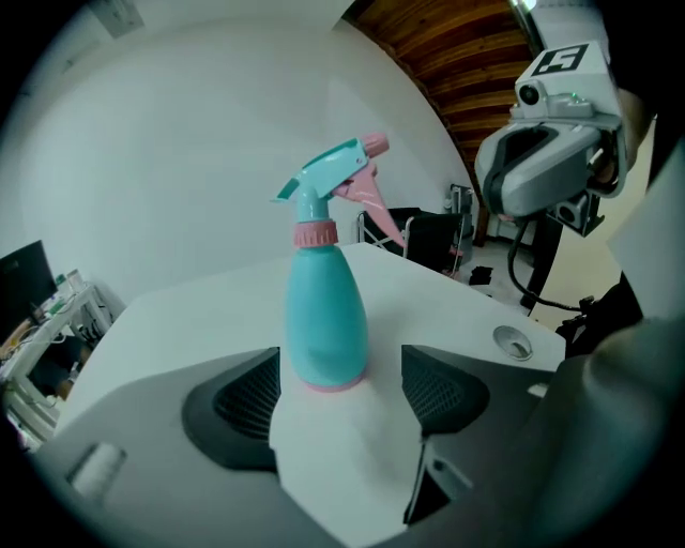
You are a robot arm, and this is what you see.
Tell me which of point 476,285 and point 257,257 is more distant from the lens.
point 476,285

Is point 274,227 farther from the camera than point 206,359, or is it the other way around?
point 274,227

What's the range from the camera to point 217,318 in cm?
21.2

